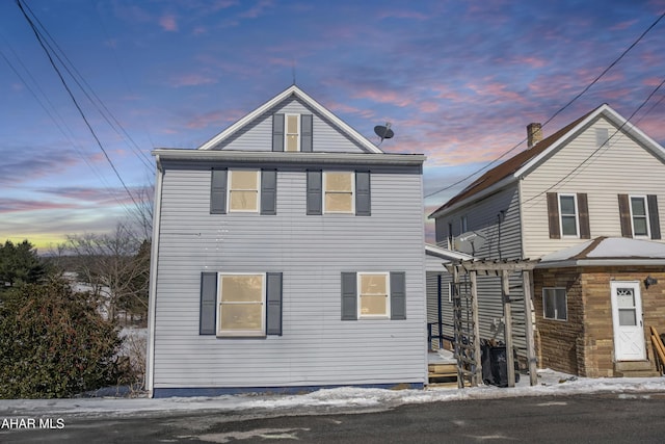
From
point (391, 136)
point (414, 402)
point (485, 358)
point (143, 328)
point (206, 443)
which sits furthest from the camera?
point (143, 328)

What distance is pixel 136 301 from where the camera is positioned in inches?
1298

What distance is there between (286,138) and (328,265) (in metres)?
4.33

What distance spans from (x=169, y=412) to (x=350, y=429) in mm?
4298

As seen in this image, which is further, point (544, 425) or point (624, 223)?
point (624, 223)

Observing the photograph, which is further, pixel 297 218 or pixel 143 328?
pixel 143 328

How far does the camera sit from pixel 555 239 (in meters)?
16.1

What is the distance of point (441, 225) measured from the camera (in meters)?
25.2

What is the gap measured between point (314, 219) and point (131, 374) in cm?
689

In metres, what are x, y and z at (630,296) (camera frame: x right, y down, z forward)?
(9.02, 2.27, 13.62)

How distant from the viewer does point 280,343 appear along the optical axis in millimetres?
12070

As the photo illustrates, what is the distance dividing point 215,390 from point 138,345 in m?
3.60

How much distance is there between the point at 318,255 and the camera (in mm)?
12578

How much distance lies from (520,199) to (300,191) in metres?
8.41

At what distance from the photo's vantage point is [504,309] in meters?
12.3

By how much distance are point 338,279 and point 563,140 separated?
406 inches

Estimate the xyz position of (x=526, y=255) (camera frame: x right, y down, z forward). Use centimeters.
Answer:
(681, 117, 1579)

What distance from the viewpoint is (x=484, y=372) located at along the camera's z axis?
1251 centimetres

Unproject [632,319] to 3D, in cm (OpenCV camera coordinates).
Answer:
(899, 293, 1348)

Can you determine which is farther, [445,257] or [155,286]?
[445,257]

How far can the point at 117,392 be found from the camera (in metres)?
12.1

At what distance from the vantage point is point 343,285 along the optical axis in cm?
1247

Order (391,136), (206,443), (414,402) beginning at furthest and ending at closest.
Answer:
1. (391,136)
2. (414,402)
3. (206,443)
